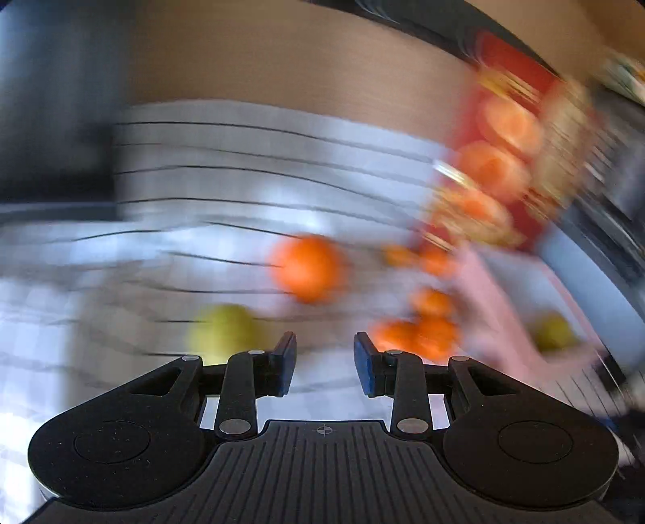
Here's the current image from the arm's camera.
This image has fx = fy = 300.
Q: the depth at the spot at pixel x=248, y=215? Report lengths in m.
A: ~0.325m
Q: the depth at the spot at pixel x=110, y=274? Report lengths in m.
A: ~0.228m
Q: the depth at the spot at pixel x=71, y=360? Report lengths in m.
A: ~0.154m
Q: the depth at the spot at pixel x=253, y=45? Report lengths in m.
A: ~0.268m
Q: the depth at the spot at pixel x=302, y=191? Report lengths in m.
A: ~0.340m
